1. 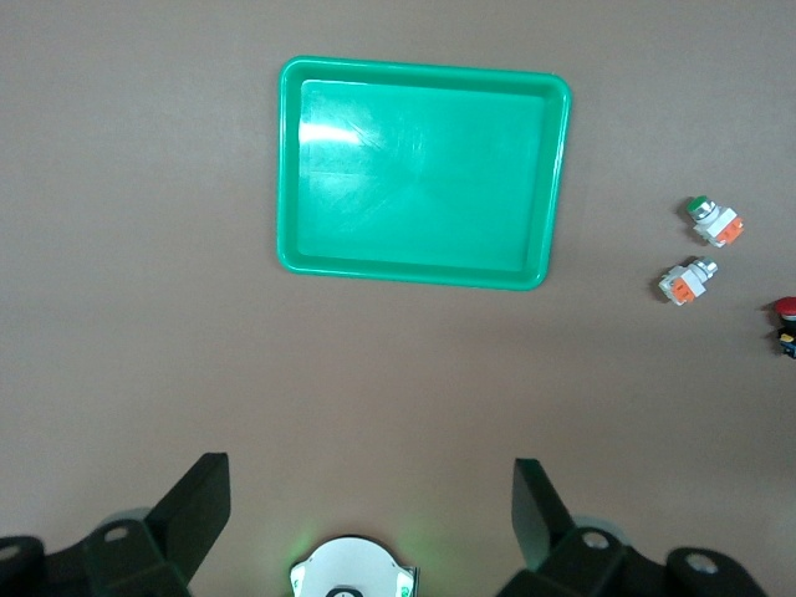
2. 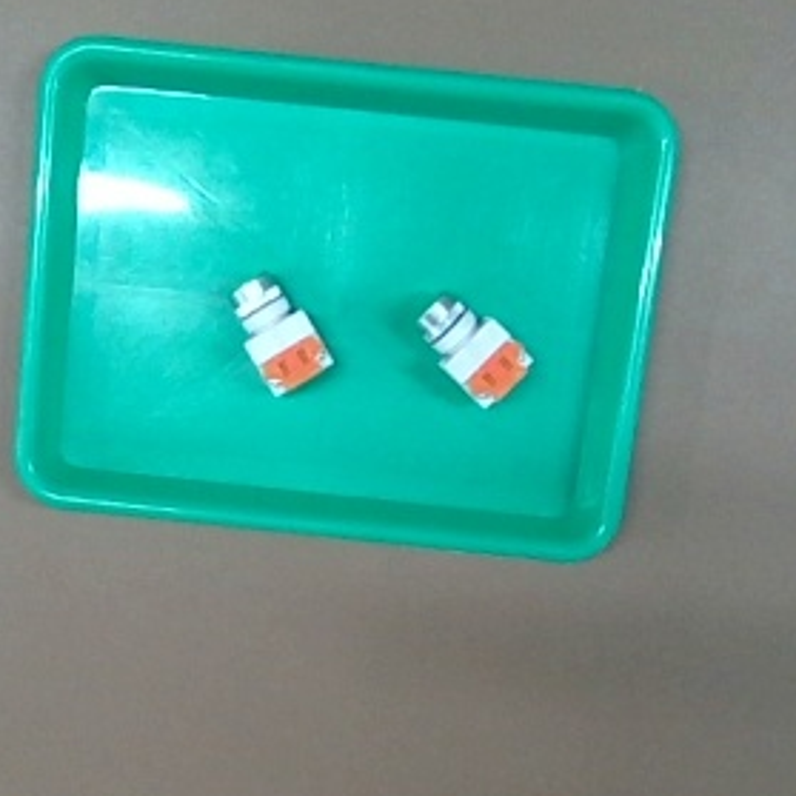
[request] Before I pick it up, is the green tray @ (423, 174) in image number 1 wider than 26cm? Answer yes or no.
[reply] Yes
